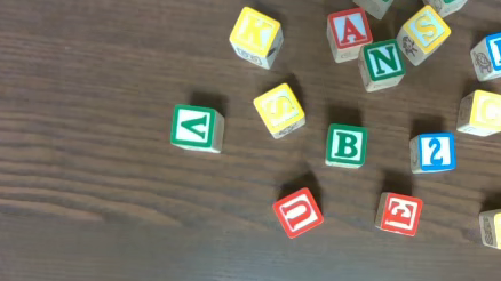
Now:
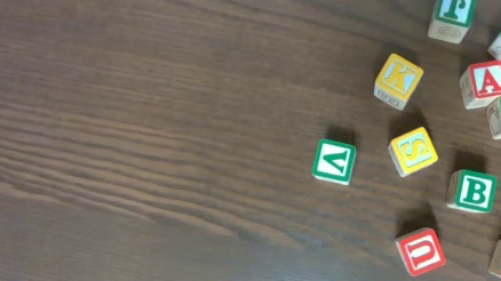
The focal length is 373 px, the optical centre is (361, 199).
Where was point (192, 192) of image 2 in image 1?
[43, 177]
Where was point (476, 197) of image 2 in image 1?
[348, 150]
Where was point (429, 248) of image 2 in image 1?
[305, 208]
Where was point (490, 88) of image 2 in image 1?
[352, 37]
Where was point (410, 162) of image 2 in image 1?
[275, 121]
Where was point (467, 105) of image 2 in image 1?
[336, 58]
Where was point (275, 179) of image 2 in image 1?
[138, 154]
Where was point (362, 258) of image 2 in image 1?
[243, 227]
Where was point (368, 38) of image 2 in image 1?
out of view
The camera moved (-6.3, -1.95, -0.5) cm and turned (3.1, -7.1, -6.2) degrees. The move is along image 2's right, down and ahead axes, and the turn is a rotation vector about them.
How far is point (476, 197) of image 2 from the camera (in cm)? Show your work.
In image 1: (348, 150)
Lens distortion: small
Corrected for the turn = (348, 150) rotated by (-3.1, 7.1, 6.2) degrees = (398, 172)
Shift in x = 398 - 476 = -78 px
Pixels from centre = 398 - 361 = 37 px
Depth = (focal length · move right - pixels from centre · move ahead) / shift = (373 · (-6.3) - 37 · (-0.5)) / (-78) = (-2349.9 - (-18.5)) / (-78) = -2331.4 / (-78) = 29.9 cm
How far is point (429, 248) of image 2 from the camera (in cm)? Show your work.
In image 1: (305, 208)
Lens distortion: small
Corrected for the turn = (305, 208) rotated by (-3.1, 7.1, 6.2) degrees = (350, 224)
Shift in x = 350 - 429 = -79 px
Pixels from centre = 350 - 361 = -11 px
Depth = (focal length · move right - pixels from centre · move ahead) / shift = (373 · (-6.3) - (-11) · (-0.5)) / (-79) = (-2349.9 - 5.5) / (-79) = -2355.4 / (-79) = 29.8 cm
